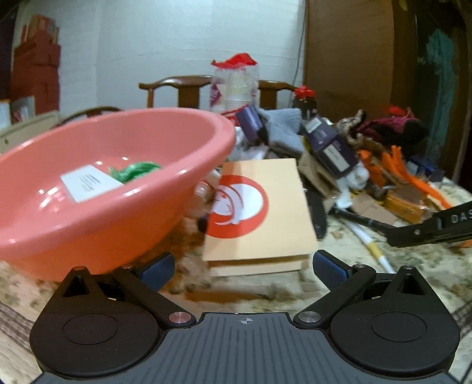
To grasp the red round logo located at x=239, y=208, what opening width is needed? 46 millimeters
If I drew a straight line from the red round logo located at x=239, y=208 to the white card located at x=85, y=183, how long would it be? 143 millimeters
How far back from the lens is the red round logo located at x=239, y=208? 186 millimeters
